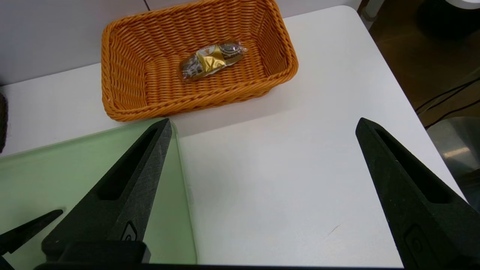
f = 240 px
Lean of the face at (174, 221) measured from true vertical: 89 deg
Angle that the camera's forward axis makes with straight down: 23 deg
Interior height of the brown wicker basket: 83 mm
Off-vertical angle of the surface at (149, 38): 12 deg
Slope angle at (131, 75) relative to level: 71 deg
